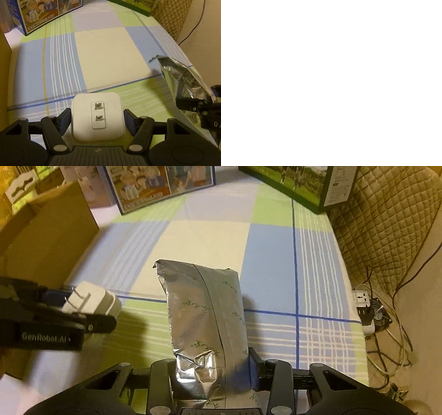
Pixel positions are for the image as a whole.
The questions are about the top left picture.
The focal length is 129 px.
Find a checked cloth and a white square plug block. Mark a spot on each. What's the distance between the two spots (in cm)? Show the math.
Checked cloth: at (102, 48), depth ≈ 29.2 cm
White square plug block: at (98, 116), depth ≈ 13.0 cm
Offset in the image plane ≈ 11.1 cm
Depth offset = 29.2 - 13.0 = 16.2 cm
Distance = √(offset in the image plane² + depth offset²) = √(11.1² + 16.2²) = 19.6 cm
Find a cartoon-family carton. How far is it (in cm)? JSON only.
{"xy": [45, 0], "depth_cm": 26.5}
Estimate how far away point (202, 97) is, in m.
0.13
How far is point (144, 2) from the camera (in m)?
0.37
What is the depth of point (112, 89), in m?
0.24
